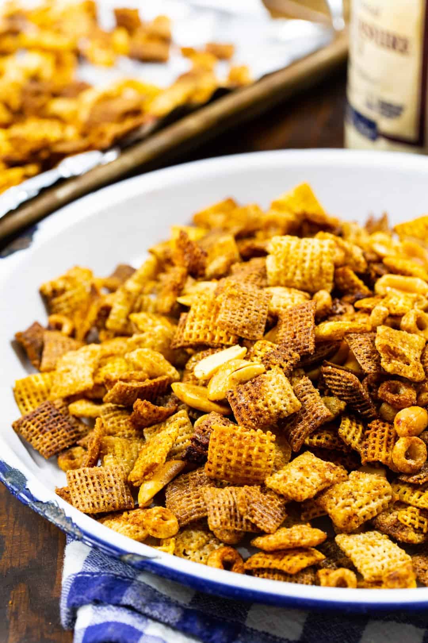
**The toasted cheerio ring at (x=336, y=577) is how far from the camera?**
Approx. 31.9 centimeters

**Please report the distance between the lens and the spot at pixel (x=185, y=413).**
Approx. 36.4 centimeters

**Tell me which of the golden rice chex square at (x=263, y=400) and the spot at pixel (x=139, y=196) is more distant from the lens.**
The spot at pixel (x=139, y=196)

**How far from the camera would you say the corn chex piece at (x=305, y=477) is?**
Approx. 33.5 centimeters

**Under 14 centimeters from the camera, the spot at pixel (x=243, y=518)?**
No

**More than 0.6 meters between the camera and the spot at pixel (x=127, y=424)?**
No

